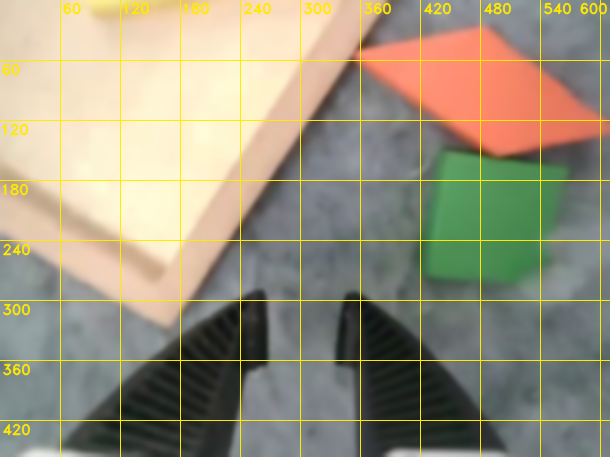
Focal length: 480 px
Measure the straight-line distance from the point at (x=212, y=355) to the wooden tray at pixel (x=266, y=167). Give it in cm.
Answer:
5.7 cm or so.
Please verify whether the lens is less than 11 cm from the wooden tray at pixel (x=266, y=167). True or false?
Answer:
False.
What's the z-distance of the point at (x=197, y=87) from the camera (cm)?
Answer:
That's 13.4 cm.
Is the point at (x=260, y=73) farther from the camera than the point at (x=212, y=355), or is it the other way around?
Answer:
The point at (x=260, y=73) is farther.
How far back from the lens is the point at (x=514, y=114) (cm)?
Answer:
The point at (x=514, y=114) sits about 13.4 cm away.
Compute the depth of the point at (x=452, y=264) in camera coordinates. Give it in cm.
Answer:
I'd say 13.8 cm.
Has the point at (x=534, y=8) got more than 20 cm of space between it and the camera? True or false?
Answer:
False.
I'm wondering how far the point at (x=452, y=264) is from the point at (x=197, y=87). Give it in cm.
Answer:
I get 8.7 cm.
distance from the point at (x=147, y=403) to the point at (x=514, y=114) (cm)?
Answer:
It comes to 11.6 cm.
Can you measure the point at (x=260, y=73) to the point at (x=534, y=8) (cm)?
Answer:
My estimate is 8.0 cm.
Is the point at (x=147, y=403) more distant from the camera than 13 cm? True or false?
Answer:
False.
